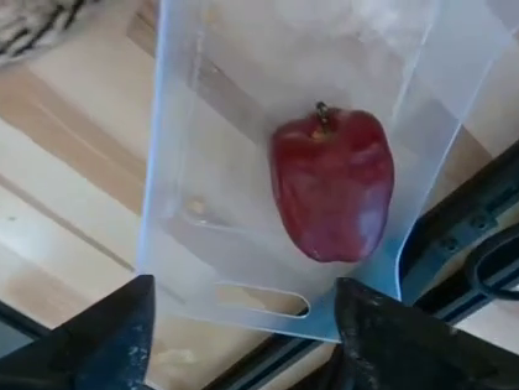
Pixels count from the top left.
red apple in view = yes
